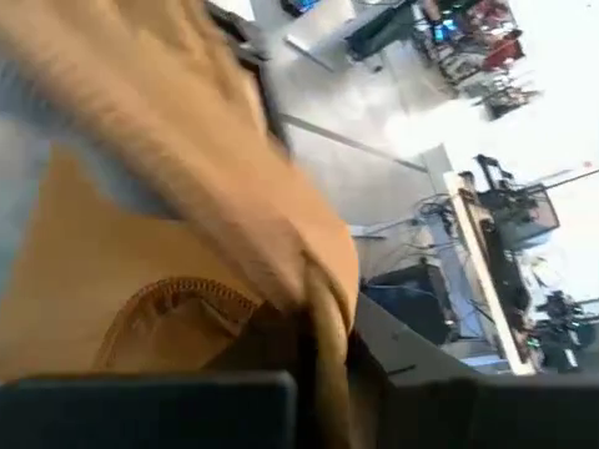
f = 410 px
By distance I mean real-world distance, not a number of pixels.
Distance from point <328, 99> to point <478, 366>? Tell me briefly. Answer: That's roughly 2.30 m.
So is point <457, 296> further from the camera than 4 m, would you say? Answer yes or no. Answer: no
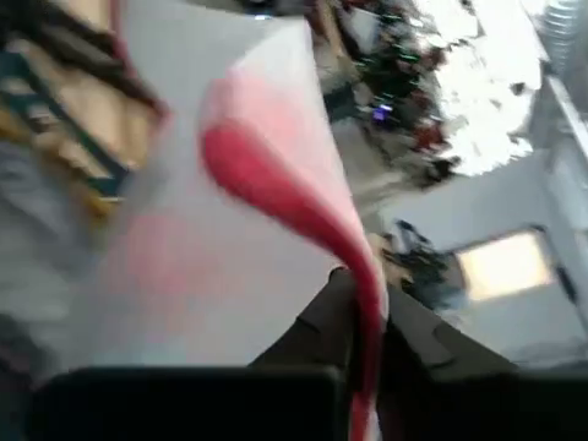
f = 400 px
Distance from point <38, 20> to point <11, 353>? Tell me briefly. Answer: That's roughly 0.42 m.
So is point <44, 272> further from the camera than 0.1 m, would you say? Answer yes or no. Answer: yes
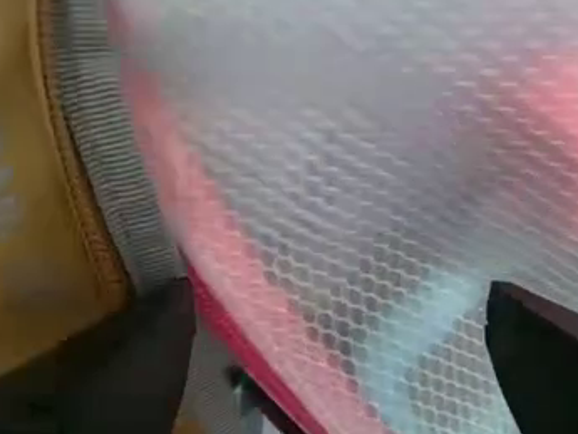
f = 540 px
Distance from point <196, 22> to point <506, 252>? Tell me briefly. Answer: That's roughly 0.09 m.
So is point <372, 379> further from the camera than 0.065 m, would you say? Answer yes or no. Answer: yes
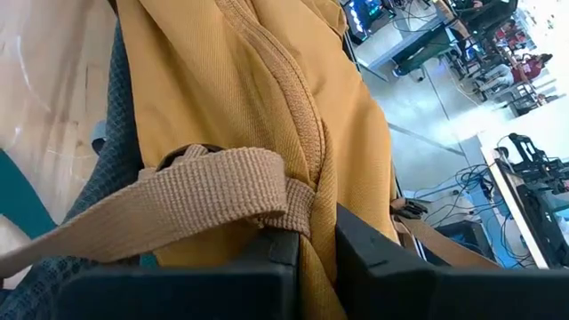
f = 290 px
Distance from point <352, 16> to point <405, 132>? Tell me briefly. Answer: That's roughly 1.45 m.
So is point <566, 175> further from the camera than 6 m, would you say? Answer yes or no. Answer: no
